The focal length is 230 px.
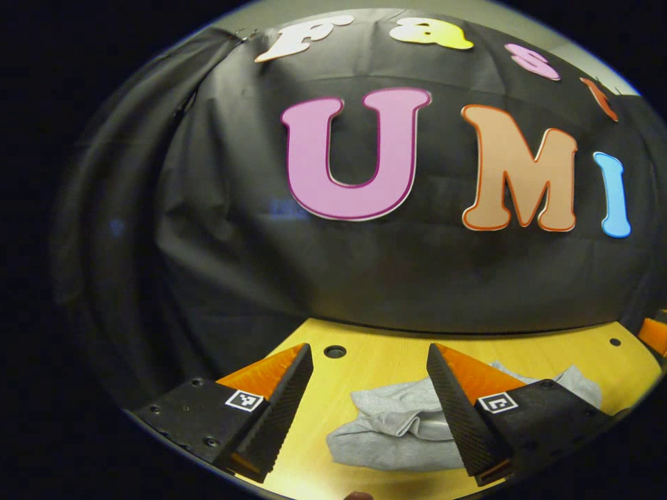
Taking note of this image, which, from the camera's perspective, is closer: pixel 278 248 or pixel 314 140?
pixel 314 140

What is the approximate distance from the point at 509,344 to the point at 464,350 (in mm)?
134

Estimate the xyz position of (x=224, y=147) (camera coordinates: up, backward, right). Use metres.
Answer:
(0.276, -0.440, -0.278)

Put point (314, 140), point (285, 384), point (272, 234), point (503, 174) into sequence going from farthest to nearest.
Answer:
point (272, 234) > point (314, 140) > point (503, 174) > point (285, 384)

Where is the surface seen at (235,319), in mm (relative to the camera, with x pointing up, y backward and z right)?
(-212, -551, -281)

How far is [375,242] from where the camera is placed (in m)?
0.42

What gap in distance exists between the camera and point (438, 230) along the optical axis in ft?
1.23

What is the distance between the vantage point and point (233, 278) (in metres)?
0.53

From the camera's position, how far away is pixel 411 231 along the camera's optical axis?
1.279 feet

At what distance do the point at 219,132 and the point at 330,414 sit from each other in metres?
0.72

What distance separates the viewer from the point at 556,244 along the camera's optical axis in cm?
28.7

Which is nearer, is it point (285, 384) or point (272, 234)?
point (285, 384)

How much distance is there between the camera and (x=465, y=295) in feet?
1.31

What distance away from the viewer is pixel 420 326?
46.8 cm

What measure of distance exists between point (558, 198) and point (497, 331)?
393mm

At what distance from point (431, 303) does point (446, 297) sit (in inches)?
1.41

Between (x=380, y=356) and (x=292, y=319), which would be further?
(x=292, y=319)

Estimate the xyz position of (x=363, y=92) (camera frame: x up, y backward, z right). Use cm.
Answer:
(36.3, -34.0, 4.0)

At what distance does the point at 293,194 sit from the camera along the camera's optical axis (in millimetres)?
436

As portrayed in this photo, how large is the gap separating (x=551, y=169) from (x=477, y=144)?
184 mm

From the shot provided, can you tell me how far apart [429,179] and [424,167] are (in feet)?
0.09

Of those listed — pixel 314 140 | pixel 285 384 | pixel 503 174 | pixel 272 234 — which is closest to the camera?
pixel 285 384

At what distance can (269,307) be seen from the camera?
21.91 inches
